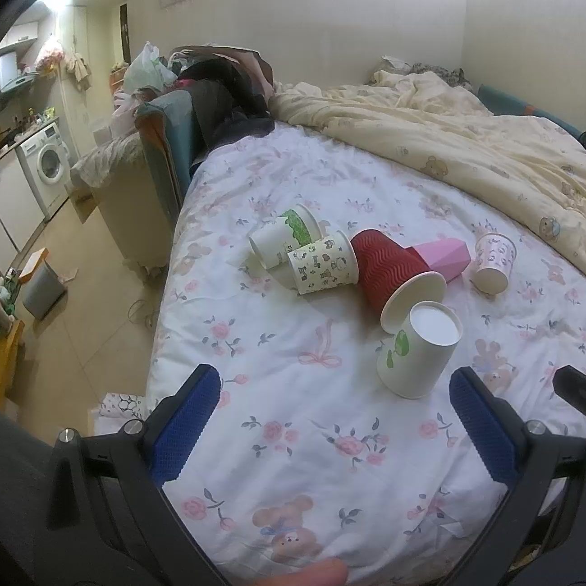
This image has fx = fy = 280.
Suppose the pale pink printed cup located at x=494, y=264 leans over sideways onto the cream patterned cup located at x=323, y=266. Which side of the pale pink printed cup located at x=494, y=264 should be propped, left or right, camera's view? left
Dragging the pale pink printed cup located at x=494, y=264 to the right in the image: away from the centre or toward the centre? away from the centre
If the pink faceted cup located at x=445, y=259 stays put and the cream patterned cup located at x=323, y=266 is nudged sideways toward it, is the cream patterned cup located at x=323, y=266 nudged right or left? right
